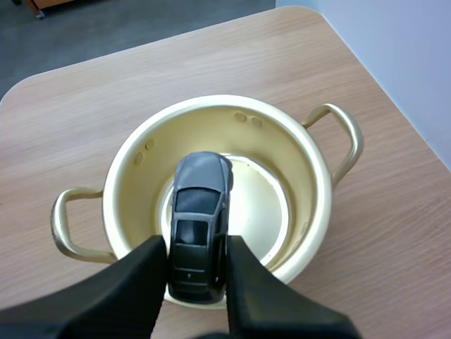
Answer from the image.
To keep the part of the pot at <309, 190> in the shot while discarding one half, right or left, which half goes?
=> Left.
Suppose a camera move to centre the pot at <309, 190> is too small. Which side of centre will the pot at <309, 190> still be on, right or left?
=> Right.
